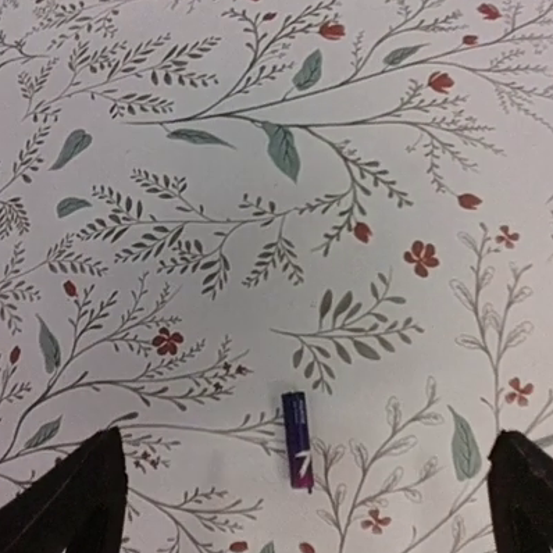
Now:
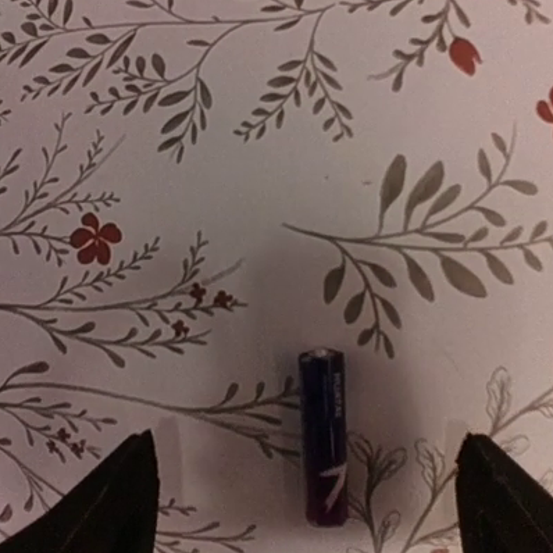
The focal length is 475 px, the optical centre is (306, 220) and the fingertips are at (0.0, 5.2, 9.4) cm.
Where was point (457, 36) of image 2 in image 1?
[358, 222]
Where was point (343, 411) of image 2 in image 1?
[306, 422]
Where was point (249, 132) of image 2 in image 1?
[250, 283]
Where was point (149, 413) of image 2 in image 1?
[200, 435]
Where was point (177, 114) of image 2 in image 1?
[210, 274]
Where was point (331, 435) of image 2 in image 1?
[300, 434]
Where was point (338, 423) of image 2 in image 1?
[303, 426]
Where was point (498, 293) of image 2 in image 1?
[386, 357]
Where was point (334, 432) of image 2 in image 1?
[301, 432]
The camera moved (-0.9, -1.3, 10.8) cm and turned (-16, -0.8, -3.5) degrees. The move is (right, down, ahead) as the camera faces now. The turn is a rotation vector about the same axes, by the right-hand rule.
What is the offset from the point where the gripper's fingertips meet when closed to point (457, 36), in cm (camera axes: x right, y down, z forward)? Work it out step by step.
In image 1: (358, 222)
Lens distortion: too large to triangulate
Depth ≈ 11.4 cm
Right of the camera ≈ 4.0 cm
Down from the camera ≈ -4.8 cm
Offset = (right, down, depth) - fingertips = (4.0, -4.8, 11.4) - (0.0, 5.2, 9.4) = (4.0, -10.0, 2.0) cm
Is that point where the fingertips would close? no
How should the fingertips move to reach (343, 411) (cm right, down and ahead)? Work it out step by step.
In image 1: (306, 422)
Lens distortion: large, but it mostly cancels out here
Without the rotation = (306, 422) rotated by (16, 0.8, 3.5) degrees = (305, 279)
Disparity in y = 279 - 411 = -132 px
Pixels from centre = 279 - 220 = 59 px
Depth = (focal length · move down - pixels from centre · move ahead) / disparity = (475 · (-1.3) - 59 · 10.8) / (-132) = (-617.5 - 637.2) / (-132) = -1254.7 / (-132) = 9.5 cm
Right of the camera ≈ 0.8 cm
Down from the camera ≈ 4.1 cm
Offset = (right, down, depth) - fingertips = (0.8, 4.1, 9.5) - (0.0, 5.2, 9.4) = (0.8, -1.1, 0.1) cm
Is that point where the fingertips would close? maybe
